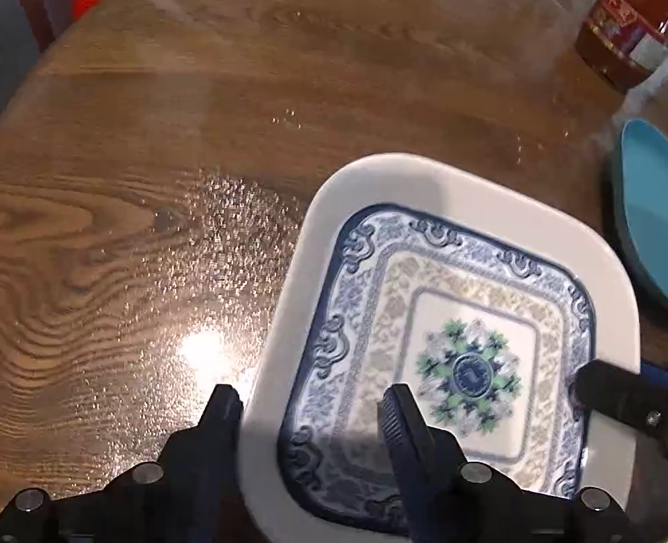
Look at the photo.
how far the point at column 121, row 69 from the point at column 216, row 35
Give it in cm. 5
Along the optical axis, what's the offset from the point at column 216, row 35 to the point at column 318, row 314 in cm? -5
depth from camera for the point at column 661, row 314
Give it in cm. 18
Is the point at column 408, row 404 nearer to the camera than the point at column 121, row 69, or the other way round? point at column 408, row 404
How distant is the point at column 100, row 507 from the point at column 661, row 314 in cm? 26
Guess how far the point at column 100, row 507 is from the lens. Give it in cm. 6
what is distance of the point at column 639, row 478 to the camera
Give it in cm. 14
